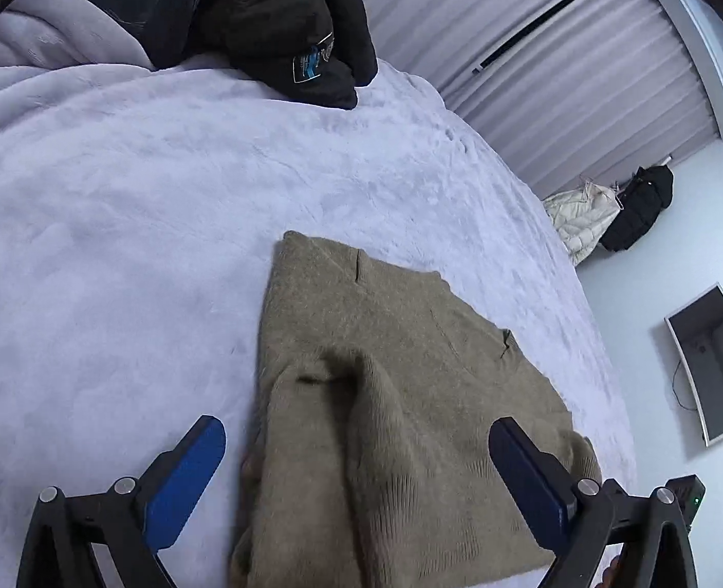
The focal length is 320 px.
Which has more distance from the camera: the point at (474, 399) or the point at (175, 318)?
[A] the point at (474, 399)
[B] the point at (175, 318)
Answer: A
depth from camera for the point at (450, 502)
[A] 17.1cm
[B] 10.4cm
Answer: A
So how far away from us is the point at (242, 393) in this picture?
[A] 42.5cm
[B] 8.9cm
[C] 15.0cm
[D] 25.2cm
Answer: C
